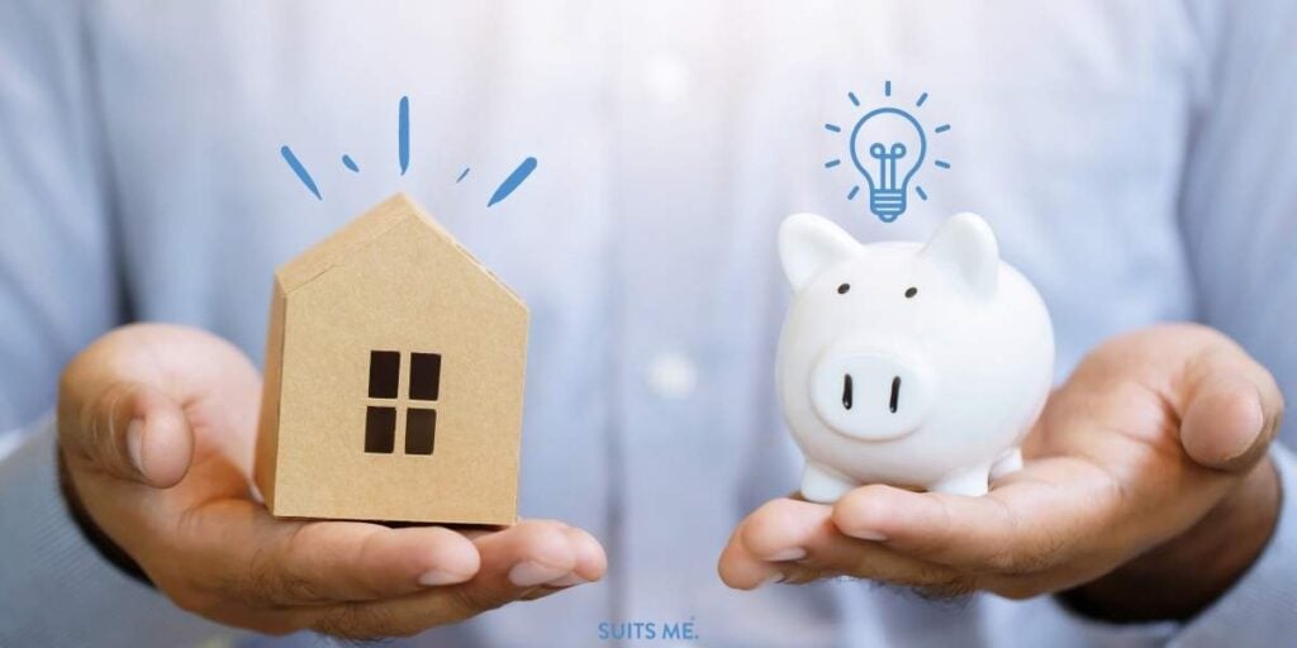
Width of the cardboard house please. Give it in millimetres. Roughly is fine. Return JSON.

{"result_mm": 80}

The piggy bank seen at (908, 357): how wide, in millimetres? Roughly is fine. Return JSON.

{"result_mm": 95}

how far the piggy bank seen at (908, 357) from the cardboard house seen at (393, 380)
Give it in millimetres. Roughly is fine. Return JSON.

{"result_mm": 161}

